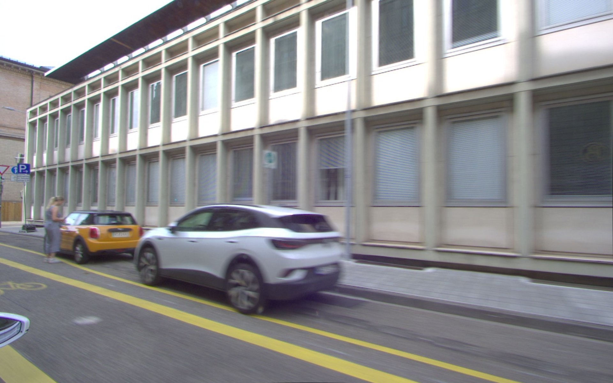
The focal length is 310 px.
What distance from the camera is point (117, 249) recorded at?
8803 mm

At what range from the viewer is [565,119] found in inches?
315

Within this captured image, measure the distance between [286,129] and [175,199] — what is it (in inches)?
275

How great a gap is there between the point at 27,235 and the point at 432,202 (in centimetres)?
1930

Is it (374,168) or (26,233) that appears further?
(26,233)

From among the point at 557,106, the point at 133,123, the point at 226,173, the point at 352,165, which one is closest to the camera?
the point at 557,106

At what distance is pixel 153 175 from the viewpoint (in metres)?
15.3

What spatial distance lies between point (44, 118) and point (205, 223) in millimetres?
25677

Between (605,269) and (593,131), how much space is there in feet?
16.7

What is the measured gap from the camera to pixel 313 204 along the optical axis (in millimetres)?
10140

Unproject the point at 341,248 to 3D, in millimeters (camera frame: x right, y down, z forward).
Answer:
(593, 843, 5351)

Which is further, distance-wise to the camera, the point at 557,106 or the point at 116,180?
the point at 116,180

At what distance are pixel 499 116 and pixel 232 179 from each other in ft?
29.2

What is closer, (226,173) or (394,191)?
(394,191)

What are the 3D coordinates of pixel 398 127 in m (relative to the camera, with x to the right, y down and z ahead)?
(2.53, -1.87, 8.68)

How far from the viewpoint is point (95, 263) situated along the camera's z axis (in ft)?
28.0

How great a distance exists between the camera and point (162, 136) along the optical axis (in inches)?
566

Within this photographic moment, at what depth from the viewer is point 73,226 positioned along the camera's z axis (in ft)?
29.7

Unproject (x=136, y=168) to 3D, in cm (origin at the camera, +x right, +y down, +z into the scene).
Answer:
(-889, -143, 1634)

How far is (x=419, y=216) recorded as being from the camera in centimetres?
829

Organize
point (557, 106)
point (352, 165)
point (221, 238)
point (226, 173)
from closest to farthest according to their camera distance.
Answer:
point (221, 238) < point (557, 106) < point (352, 165) < point (226, 173)

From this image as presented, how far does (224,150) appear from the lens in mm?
12234

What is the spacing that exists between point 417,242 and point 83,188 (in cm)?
1913
